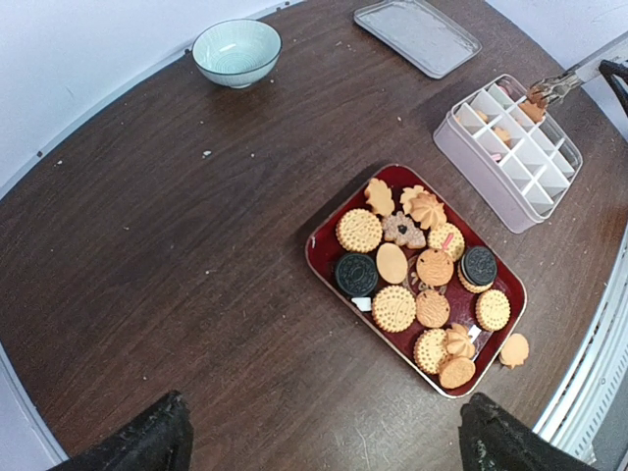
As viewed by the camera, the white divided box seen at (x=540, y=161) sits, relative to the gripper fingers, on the right.
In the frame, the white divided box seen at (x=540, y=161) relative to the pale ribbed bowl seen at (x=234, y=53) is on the right.
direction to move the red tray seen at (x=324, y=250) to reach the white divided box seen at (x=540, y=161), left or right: right
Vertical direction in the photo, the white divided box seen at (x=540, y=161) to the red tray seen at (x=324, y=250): down.
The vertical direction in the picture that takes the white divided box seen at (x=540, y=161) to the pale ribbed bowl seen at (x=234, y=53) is up.
